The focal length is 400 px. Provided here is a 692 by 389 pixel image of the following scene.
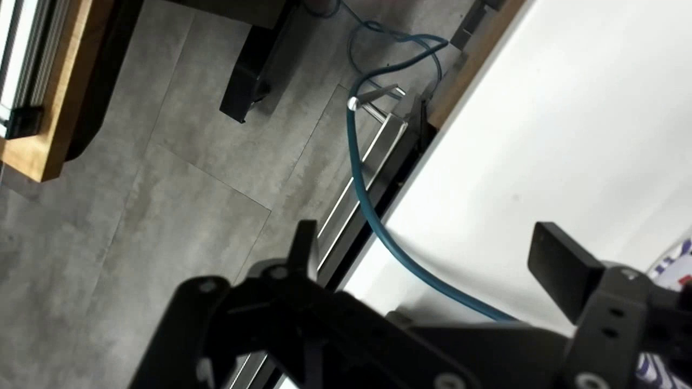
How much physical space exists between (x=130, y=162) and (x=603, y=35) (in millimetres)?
1396

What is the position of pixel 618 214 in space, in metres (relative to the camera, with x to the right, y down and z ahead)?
(0.191, 0.013, 0.281)

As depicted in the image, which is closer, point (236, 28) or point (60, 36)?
point (60, 36)

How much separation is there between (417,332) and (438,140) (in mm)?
217

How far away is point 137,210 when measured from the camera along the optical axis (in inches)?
54.12

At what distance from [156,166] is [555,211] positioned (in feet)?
4.25

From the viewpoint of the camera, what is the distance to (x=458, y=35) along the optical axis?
0.82 meters

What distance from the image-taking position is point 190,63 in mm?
1190

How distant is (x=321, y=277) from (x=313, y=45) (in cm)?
86.9

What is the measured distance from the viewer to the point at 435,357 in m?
0.07

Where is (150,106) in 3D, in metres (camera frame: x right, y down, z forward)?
(-0.627, -0.285, 1.253)

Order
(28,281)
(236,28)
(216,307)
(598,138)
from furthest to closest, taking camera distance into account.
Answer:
(28,281) > (236,28) > (598,138) > (216,307)

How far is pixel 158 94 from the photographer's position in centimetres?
123.8

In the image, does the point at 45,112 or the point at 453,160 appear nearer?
the point at 453,160

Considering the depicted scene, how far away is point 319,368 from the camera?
100 mm

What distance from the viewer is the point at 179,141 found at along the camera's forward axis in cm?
126.9

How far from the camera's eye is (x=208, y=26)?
1151mm

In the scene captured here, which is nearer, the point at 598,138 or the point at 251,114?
the point at 598,138

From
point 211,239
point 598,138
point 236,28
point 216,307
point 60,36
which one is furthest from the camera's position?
point 211,239

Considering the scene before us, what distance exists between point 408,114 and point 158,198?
4.004ft

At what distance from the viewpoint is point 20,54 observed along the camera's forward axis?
0.41m

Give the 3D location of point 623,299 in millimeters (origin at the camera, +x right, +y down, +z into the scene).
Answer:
(68, 26, 99)

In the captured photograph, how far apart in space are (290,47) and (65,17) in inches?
29.18
